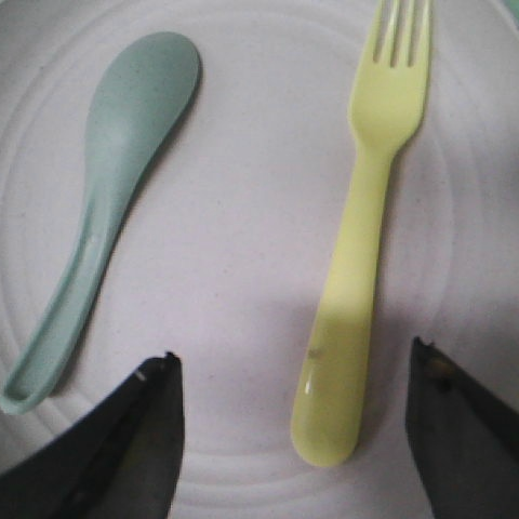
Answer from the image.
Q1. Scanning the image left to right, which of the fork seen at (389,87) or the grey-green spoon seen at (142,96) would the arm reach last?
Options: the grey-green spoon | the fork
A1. the fork

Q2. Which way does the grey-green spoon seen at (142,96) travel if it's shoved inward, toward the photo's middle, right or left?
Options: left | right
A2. right

